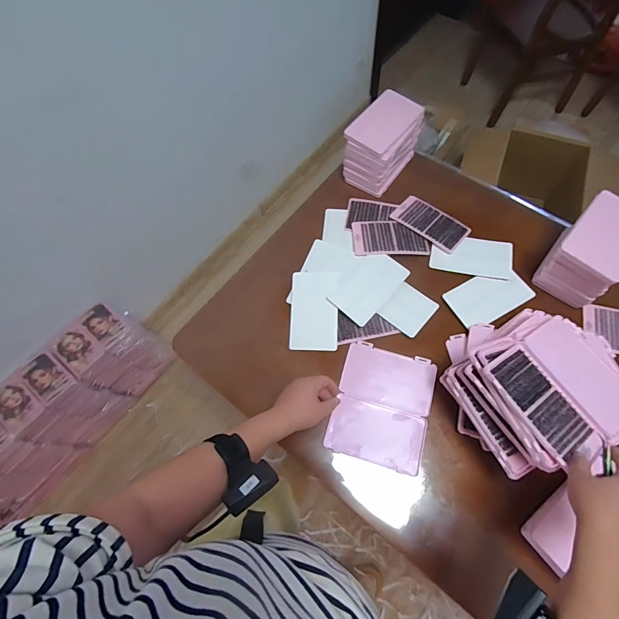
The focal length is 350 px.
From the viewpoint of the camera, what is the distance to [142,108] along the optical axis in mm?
1321

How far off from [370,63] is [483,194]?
150.4cm

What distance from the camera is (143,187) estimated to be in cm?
128.1

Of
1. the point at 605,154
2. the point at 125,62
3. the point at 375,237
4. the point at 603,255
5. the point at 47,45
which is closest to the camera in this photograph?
the point at 603,255

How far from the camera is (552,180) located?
1.596 m

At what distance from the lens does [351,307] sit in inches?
30.06

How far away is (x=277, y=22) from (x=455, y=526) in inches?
75.78

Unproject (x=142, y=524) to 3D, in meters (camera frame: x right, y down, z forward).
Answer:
(-0.182, 0.235, 0.380)

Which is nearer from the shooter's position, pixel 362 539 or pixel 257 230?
pixel 362 539

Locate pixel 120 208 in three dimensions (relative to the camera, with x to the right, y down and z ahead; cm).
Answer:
(-66.7, -35.5, 123.1)

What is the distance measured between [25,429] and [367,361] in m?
1.147

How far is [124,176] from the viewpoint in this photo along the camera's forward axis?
119.1 cm

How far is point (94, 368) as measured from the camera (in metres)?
1.210

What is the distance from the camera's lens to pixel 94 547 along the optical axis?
0.283 m

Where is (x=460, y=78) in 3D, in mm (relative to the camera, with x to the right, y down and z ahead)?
(986, -1507, 2278)

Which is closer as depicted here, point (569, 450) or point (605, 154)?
point (569, 450)

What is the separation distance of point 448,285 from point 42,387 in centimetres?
131.5

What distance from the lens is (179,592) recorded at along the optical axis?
10.13 inches

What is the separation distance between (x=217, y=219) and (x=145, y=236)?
15.77 inches

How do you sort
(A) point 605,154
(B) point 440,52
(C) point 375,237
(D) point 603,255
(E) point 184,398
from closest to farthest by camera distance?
(D) point 603,255 → (C) point 375,237 → (E) point 184,398 → (A) point 605,154 → (B) point 440,52

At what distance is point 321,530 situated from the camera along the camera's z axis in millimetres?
1326

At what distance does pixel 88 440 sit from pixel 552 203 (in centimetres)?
230.2

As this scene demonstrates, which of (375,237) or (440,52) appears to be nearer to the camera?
(375,237)
